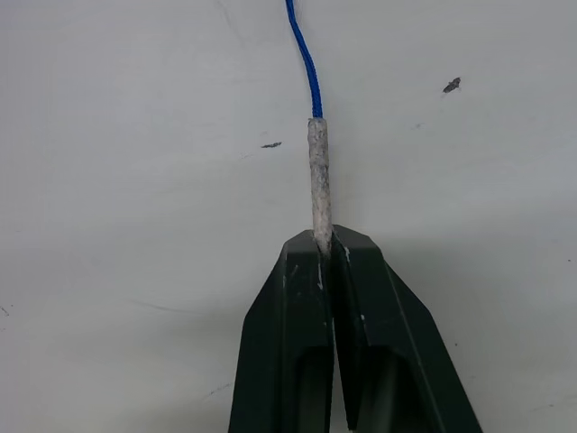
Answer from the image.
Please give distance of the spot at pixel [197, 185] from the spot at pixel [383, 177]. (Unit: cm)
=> 5.7 cm
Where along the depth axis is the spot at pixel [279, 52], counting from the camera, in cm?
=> 11.4 cm
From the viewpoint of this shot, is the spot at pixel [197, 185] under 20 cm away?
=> yes
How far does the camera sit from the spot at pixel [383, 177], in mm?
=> 105 mm
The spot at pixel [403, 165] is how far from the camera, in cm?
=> 10.6 cm
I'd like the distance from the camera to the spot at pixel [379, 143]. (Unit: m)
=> 0.107 m
